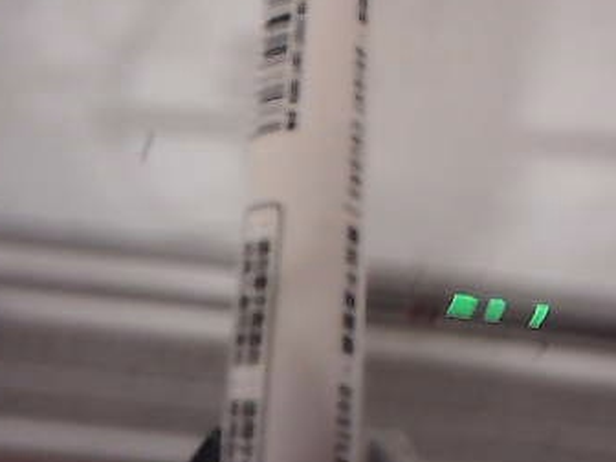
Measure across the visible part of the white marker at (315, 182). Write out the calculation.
Real span ≈ 1.3 cm
Opposite edges: (248, 181), (363, 184)
Span in pixels = √((363 - 248)² + (184 - 181)²) = 115 px
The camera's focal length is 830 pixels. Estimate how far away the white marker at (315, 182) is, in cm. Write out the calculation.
Depth = focal length · real span / span in pixels = 830 · 1.3 / 115 = 9.4 cm
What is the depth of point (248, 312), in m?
0.09
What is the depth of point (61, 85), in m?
0.27
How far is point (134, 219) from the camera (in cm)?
32.1
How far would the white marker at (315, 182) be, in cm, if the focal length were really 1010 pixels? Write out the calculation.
Depth = focal length · real span / span in pixels = 1010 · 1.3 / 115 = 11.4 cm
